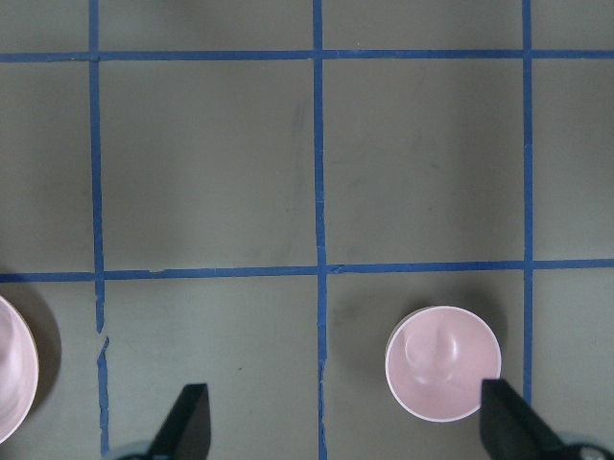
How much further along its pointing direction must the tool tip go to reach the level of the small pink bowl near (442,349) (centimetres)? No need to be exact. Around 33 cm.
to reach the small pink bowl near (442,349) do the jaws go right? Yes.
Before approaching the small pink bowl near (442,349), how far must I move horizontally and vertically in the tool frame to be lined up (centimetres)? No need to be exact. 14 cm to the right / 11 cm down.
